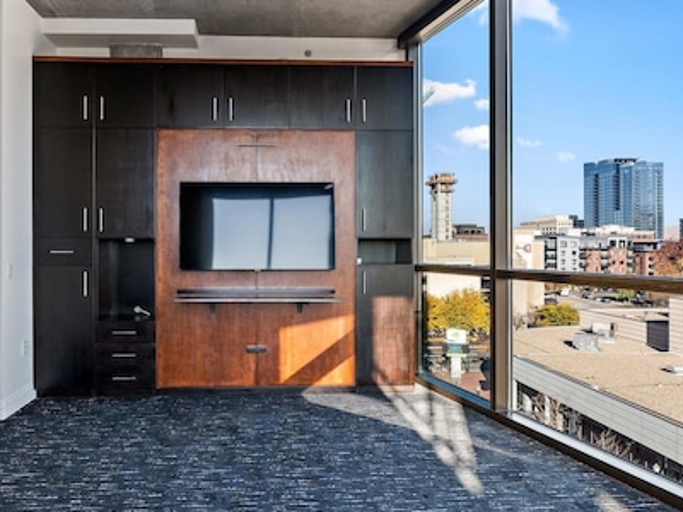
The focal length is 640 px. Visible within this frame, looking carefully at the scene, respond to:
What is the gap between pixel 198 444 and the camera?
12.3 ft

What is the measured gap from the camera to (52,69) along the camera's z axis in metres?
4.87

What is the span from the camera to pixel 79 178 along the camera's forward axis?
492 centimetres

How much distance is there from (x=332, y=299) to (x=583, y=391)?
7.04 ft

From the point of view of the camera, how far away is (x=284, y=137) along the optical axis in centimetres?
527

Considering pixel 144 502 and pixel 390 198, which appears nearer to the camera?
pixel 144 502

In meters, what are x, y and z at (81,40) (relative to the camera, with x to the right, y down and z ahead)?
(-2.21, -1.83, 5.23)

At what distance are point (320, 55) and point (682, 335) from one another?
382 centimetres

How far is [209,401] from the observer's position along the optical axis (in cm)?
487

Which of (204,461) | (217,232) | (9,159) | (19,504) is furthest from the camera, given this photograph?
(217,232)

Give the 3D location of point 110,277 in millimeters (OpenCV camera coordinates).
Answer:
(-1951, 180, 5231)

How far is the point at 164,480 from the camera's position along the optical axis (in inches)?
124

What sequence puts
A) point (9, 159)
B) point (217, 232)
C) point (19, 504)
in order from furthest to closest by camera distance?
point (217, 232), point (9, 159), point (19, 504)

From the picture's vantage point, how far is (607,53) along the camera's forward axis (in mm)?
3497

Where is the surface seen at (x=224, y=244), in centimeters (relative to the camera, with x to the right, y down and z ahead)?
(-97, -9, 523)

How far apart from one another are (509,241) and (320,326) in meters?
1.71

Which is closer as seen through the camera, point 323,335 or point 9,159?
point 9,159

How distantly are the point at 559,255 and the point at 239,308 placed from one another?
2481 millimetres

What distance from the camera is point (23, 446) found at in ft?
11.9

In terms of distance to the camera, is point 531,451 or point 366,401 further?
point 366,401

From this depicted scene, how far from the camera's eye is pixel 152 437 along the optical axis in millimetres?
3878

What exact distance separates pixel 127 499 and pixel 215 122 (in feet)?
10.4

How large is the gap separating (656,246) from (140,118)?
3733 mm
